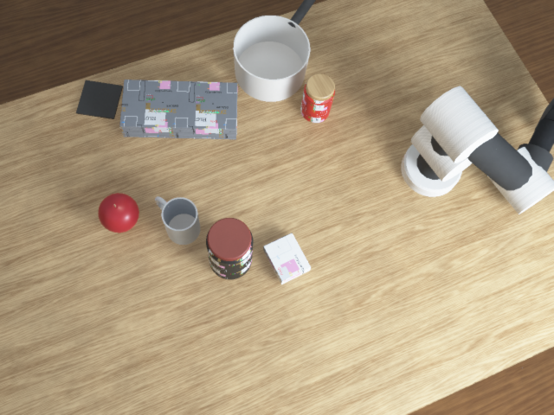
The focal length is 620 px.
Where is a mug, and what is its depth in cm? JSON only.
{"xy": [180, 219], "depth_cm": 132.4}
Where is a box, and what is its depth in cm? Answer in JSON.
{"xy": [179, 109], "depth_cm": 136.0}
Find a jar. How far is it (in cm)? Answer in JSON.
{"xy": [318, 98], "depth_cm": 132.1}
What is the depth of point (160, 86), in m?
1.38
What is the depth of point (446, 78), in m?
1.49
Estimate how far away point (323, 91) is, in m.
1.33
